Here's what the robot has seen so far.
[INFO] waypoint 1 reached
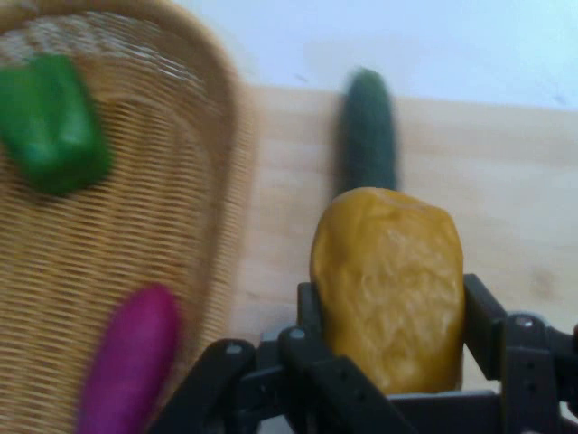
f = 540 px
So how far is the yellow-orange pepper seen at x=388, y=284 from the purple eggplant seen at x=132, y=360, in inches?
7.4
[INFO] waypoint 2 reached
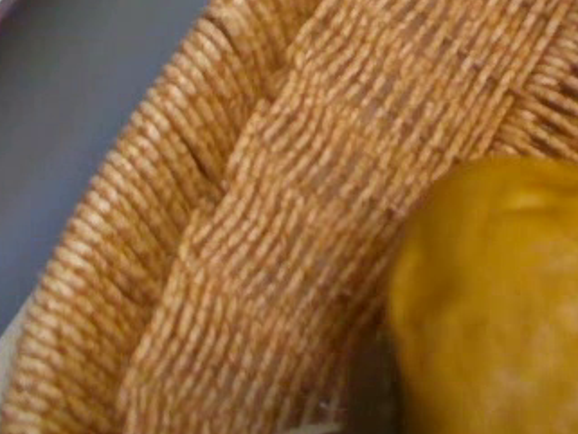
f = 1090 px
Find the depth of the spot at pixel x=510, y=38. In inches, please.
9.9
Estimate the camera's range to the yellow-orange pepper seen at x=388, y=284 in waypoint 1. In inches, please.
6.4
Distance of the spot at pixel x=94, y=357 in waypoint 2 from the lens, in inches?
8.3
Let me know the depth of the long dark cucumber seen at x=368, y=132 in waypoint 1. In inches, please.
14.7
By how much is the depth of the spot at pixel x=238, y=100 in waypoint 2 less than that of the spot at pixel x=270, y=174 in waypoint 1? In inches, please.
6.3
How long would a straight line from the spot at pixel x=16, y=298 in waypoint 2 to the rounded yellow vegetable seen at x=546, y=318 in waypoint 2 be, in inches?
6.0
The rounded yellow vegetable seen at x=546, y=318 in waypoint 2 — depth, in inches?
6.4
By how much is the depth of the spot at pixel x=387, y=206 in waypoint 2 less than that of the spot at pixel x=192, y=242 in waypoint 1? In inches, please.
5.1
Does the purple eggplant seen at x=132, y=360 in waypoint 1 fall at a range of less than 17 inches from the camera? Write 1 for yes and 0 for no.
1
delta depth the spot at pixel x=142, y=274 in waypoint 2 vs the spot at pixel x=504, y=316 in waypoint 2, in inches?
2.1
